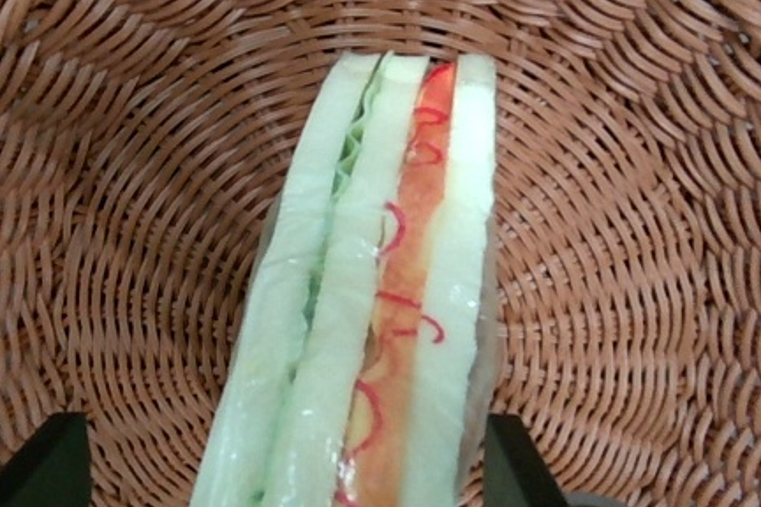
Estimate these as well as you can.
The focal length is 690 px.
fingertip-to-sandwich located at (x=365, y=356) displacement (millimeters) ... 17 to the right, 26 up, 21 back
